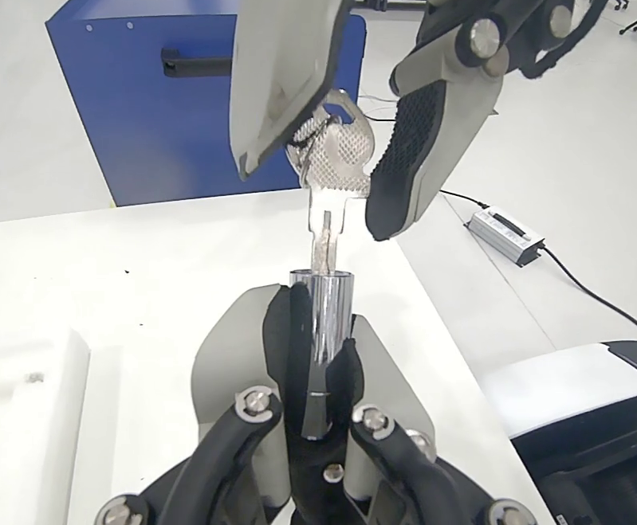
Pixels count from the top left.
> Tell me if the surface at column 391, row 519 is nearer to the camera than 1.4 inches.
No.
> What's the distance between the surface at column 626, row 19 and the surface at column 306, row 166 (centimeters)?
637.4 centimeters.
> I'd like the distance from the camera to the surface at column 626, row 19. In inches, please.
179.9 inches.
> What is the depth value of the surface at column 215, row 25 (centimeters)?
52.8 centimeters.
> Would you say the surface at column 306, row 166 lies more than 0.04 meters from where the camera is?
Yes.
